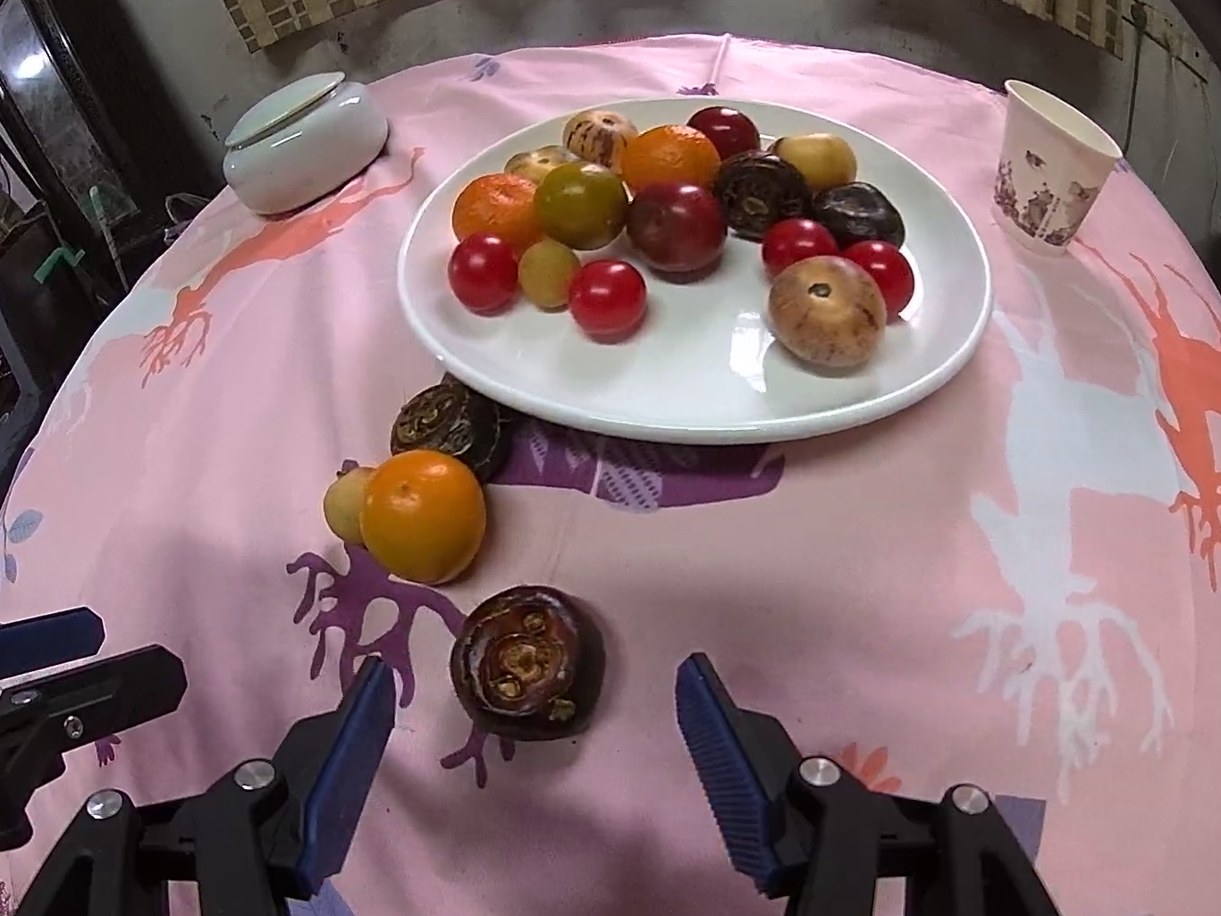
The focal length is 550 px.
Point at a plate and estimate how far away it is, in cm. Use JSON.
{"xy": [706, 371], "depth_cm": 18.5}
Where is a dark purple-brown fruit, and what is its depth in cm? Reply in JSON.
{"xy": [527, 658], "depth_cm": 14.2}
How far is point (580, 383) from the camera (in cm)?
19.3
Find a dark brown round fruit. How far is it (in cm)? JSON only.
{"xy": [761, 189], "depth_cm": 18.3}
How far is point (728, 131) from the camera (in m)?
0.212
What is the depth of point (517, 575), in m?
0.174
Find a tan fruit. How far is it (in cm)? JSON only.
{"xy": [825, 162], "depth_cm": 18.4}
